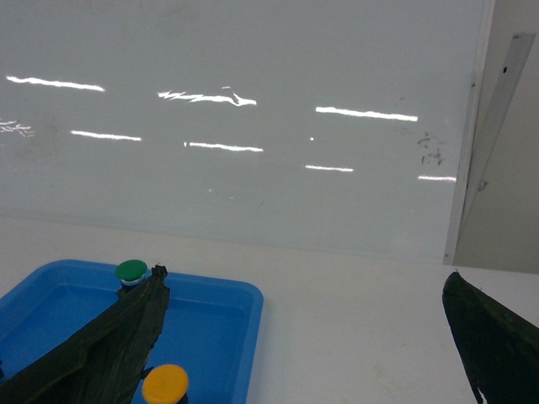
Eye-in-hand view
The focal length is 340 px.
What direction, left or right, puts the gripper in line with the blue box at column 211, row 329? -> left
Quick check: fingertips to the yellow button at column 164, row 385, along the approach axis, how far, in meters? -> about 0.097 m
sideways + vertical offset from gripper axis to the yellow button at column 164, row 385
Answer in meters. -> left by 0.104 m, down by 0.202 m
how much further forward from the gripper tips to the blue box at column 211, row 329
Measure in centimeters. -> about 22.5 cm
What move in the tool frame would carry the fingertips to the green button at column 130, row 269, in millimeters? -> left by 191 mm, down by 202 mm, forward by 246 mm
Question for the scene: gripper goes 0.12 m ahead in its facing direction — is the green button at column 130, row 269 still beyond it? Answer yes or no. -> yes
